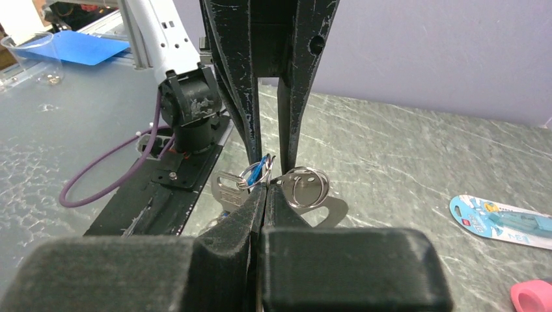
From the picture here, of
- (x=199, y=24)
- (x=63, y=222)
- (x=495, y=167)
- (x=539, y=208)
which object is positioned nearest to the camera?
(x=63, y=222)

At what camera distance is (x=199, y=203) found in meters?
0.425

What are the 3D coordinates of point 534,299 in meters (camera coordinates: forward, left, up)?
(0.319, -0.288, -0.164)

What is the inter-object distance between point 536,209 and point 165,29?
64.5 centimetres

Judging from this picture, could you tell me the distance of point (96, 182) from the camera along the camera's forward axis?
43.1cm

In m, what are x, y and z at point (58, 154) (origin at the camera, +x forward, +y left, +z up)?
(0.471, 0.375, 0.001)

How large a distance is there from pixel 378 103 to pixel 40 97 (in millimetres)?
748

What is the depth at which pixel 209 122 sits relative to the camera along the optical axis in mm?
474

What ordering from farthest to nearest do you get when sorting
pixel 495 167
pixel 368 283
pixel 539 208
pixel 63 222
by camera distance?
pixel 495 167 > pixel 539 208 > pixel 63 222 > pixel 368 283

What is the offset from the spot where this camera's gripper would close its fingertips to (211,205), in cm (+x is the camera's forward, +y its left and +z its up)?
(27.4, 9.9, -5.7)

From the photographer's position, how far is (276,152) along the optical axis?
52.0 cm

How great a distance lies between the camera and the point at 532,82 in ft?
2.041

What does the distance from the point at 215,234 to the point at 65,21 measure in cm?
139.5

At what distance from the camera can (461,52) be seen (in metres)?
0.603

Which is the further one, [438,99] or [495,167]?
[438,99]

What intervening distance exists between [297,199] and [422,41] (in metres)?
0.595

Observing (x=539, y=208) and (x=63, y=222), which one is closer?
(x=63, y=222)

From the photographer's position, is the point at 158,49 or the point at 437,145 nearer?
the point at 158,49

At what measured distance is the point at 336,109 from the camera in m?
0.643

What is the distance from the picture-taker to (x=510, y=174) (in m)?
0.524

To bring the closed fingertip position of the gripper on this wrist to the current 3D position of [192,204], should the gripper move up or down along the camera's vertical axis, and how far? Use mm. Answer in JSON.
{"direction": "down", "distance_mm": 55}

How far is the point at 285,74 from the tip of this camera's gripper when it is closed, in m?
0.066

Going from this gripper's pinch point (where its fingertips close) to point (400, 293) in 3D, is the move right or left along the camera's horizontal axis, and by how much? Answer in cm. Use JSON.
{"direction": "right", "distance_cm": 1.8}

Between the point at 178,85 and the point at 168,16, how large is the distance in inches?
3.78

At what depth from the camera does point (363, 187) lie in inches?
18.58

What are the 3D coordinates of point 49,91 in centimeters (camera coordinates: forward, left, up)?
(60.7, 50.4, 13.8)

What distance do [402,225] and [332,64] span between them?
0.406 metres
